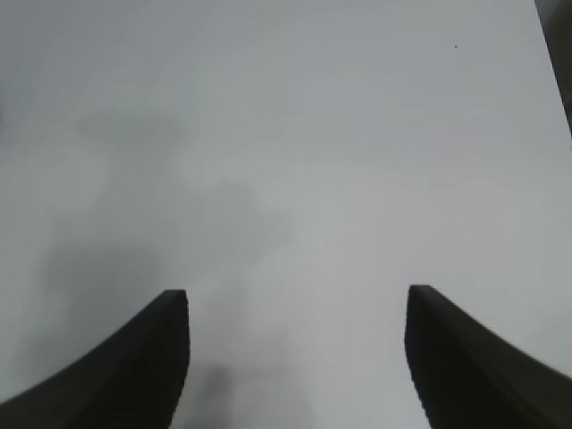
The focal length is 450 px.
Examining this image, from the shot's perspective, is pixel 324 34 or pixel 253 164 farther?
pixel 324 34

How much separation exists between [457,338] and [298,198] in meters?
0.29

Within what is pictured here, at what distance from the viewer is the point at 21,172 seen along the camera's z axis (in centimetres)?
37.4

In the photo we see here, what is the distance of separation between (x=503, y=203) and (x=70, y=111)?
38.6cm

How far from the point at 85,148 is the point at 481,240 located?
339 millimetres

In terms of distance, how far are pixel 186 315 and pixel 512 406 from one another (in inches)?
3.04

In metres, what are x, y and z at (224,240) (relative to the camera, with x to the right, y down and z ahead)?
(-0.049, 0.033, 0.353)

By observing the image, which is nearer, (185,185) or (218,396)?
(218,396)

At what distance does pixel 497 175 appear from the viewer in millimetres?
390

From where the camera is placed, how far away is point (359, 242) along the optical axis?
35.6 centimetres

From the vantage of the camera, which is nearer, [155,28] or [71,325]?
[71,325]

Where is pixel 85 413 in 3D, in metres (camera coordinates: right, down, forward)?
(-0.029, 0.031, 0.066)

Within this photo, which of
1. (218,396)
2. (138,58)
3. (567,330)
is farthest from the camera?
(138,58)

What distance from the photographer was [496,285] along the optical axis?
344 millimetres

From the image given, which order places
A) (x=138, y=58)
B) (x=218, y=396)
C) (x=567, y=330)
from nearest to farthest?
(x=218, y=396) < (x=567, y=330) < (x=138, y=58)

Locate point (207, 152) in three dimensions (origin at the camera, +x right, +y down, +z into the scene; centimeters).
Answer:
(-6.9, -4.1, 39.1)

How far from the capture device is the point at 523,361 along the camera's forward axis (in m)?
0.08

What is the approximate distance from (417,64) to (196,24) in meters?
0.23

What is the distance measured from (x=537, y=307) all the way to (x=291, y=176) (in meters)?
0.21

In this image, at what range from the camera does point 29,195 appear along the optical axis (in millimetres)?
365

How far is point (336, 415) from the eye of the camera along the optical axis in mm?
298

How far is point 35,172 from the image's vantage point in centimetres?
37.4

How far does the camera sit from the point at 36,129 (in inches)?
15.54
